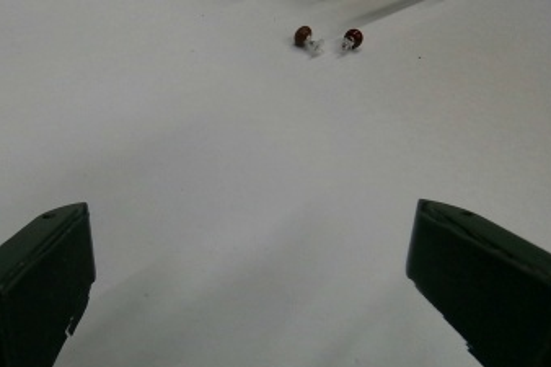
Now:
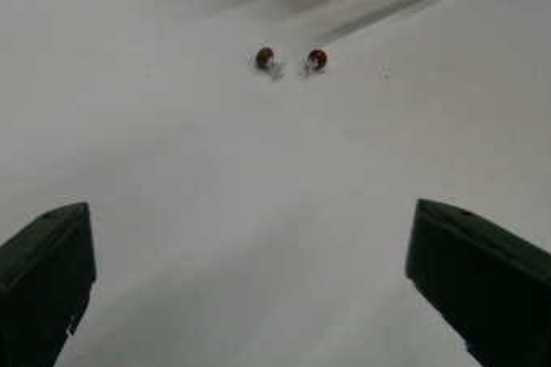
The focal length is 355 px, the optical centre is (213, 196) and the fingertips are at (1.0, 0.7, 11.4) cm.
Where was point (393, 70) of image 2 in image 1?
[427, 51]
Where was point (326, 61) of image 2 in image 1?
[362, 40]
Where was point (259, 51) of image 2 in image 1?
[298, 29]
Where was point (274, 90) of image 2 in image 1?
[311, 68]
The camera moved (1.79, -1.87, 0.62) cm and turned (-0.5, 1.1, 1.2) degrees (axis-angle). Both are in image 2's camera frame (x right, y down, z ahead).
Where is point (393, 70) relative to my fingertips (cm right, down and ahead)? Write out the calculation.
In image 1: (427, 51)
Lens distortion: small
With the camera's turn undone = (427, 51) rotated by (0.5, -1.1, -1.2) degrees = (415, 45)
Disparity in y = 45 - 70 = -25 px
Pixels from centre = 45 - 196 = -151 px
Depth = (focal length · move down - pixels from centre · move ahead) / disparity = (355 · (-1.87) - (-151) · 0.62) / (-25) = (-663.85 - (-93.62)) / (-25) = -570.23 / (-25) = 22.8 cm
Right of the camera = (x - centre x) · depth / focal length = (393 - 213) · 22.8 / 355 = 11.6 cm
Down from the camera = (y - centre y) · depth / focal length = (70 - 196) · 22.8 / 355 = -8.1 cm
From the fingertips = (right, down, depth) - fingertips = (11.6, -8.1, 22.8) - (1.0, 0.7, 11.4) = (10.6, -8.8, 11.4) cm
Would the fingertips close on that exact spot? no
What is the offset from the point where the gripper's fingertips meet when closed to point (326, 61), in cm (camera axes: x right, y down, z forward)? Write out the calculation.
In image 1: (362, 40)
Lens distortion: small
With the camera's turn undone = (362, 40) rotated by (0.5, -1.1, -1.2) degrees = (351, 35)
Disparity in y = 35 - 61 = -26 px
Pixels from centre = 35 - 196 = -161 px
Depth = (focal length · move down - pixels from centre · move ahead) / disparity = (355 · (-1.87) - (-161) · 0.62) / (-26) = (-663.85 - (-99.82)) / (-26) = -564.03 / (-26) = 21.7 cm
Right of the camera = (x - centre x) · depth / focal length = (326 - 213) · 21.7 / 355 = 6.9 cm
Down from the camera = (y - centre y) · depth / focal length = (61 - 196) · 21.7 / 355 = -8.3 cm
From the fingertips = (right, down, depth) - fingertips = (6.9, -8.3, 21.7) - (1.0, 0.7, 11.4) = (5.9, -9.0, 10.3) cm
Would the fingertips close on that exact spot? no
